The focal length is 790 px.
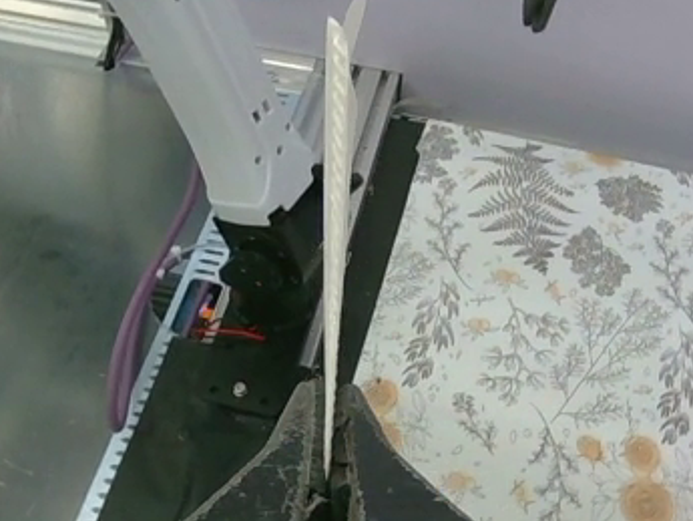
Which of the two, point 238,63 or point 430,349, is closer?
point 238,63

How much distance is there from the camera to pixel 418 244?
2.304 feet

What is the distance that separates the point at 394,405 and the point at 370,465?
0.513m

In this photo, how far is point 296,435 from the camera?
11.4 centimetres

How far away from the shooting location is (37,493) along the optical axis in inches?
21.61

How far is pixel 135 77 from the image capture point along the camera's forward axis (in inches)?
32.24

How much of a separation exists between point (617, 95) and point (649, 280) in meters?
0.210

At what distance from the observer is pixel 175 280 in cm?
66.7

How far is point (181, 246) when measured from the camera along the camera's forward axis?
0.690 metres

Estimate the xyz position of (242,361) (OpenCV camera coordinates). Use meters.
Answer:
(-0.082, 0.079, 0.613)

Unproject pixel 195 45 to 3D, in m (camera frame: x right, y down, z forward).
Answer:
(-0.083, -0.117, 0.438)

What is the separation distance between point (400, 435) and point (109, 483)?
21.6 cm

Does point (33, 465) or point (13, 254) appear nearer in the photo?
point (33, 465)

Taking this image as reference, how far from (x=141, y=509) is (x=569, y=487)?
30.9cm

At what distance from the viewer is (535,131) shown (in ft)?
2.777

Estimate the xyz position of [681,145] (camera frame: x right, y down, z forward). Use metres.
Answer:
(0.345, -0.117, 0.818)

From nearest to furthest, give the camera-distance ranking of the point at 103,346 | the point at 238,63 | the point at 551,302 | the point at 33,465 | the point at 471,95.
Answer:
1. the point at 238,63
2. the point at 33,465
3. the point at 103,346
4. the point at 551,302
5. the point at 471,95

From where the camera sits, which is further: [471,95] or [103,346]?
[471,95]

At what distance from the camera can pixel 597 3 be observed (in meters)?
0.724

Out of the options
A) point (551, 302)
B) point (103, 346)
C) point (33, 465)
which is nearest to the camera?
point (33, 465)

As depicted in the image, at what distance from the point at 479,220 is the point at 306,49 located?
0.898 feet

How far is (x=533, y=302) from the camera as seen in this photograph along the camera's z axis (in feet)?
2.192

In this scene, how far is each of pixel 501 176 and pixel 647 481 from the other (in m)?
0.313
